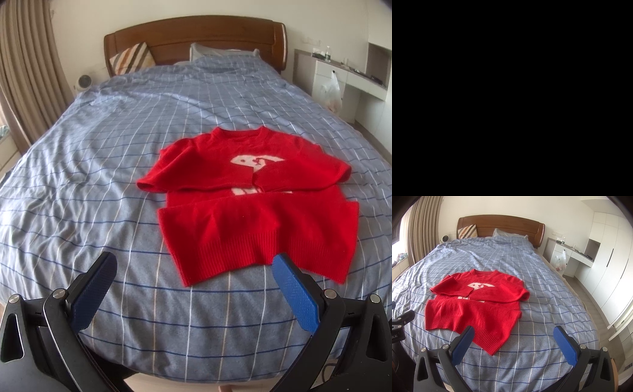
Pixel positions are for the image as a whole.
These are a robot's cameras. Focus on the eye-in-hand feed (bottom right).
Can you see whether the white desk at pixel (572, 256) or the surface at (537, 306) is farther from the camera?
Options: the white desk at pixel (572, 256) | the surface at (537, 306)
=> the white desk at pixel (572, 256)
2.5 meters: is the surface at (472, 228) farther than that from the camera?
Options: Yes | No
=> No
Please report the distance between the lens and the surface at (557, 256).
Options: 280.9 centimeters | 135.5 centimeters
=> 135.5 centimeters
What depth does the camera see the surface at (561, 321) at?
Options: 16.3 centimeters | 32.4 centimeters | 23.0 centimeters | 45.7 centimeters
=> 32.4 centimeters
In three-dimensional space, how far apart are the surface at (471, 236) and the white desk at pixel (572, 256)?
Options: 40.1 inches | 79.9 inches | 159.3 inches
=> 79.9 inches
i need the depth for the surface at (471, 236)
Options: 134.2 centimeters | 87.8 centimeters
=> 134.2 centimeters
